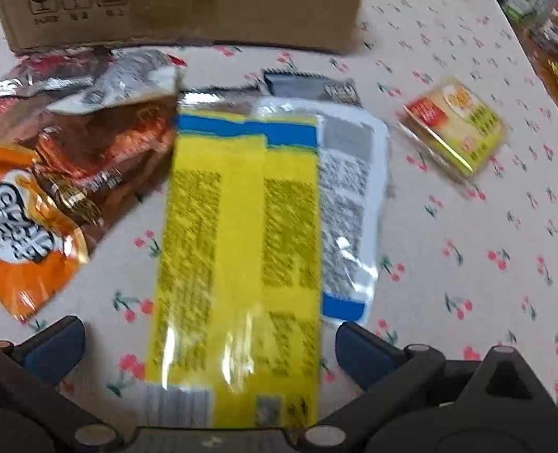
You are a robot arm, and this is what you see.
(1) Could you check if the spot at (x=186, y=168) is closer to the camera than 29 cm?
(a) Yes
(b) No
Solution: a
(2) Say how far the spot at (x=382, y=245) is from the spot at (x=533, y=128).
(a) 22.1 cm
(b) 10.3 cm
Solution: a
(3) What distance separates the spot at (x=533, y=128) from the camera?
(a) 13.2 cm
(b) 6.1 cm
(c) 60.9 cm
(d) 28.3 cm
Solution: d
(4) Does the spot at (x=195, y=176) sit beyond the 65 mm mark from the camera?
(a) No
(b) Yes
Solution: b
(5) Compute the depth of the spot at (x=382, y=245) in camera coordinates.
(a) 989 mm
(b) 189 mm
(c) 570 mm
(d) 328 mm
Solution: b
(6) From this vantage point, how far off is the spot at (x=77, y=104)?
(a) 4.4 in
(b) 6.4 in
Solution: b
